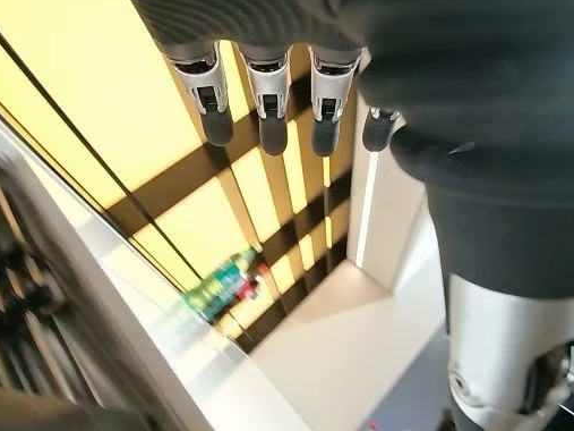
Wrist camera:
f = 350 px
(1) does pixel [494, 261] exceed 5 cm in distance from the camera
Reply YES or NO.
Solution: YES
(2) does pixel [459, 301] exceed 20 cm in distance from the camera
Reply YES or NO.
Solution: NO
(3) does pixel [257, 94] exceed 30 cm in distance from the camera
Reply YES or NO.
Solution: NO
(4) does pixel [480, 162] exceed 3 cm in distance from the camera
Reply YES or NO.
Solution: YES
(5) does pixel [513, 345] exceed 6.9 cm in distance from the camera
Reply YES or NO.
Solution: YES
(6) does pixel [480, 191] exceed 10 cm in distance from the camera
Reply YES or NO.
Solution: NO
